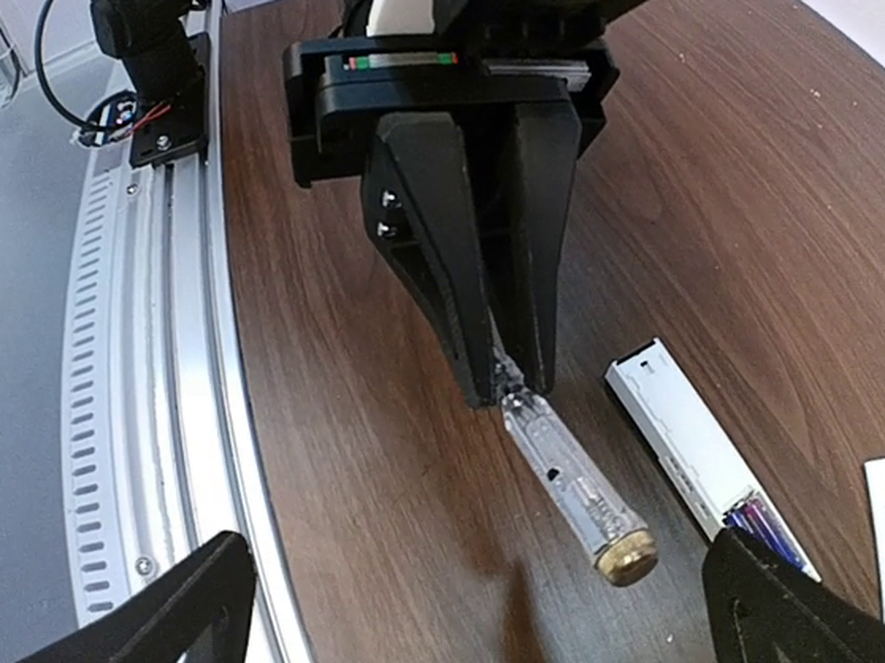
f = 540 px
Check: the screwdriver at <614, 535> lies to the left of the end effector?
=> No
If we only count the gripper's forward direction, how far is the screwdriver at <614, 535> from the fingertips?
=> Approx. 0.9 centimeters
